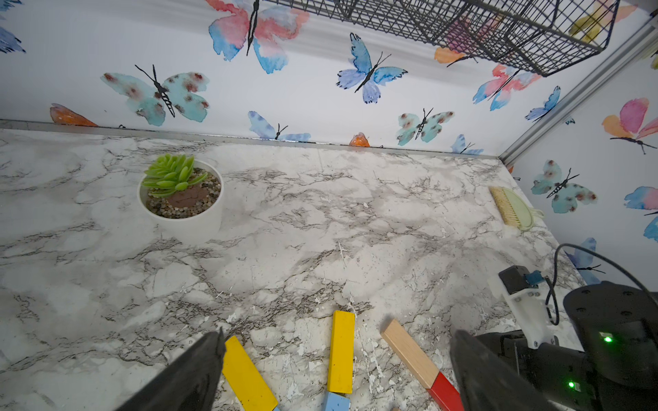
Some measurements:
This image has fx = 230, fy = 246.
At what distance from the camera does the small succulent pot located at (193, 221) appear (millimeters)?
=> ~278 millimetres
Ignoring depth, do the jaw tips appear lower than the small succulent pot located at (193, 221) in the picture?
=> yes
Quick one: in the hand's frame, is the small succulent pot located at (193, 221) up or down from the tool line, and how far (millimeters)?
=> down by 50 millimetres
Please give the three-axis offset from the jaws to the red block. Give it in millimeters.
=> right by 151 millimetres; down by 263 millimetres; forward by 113 millimetres
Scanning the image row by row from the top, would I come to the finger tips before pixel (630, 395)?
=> yes
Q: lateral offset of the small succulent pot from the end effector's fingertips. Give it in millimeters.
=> left by 168 millimetres
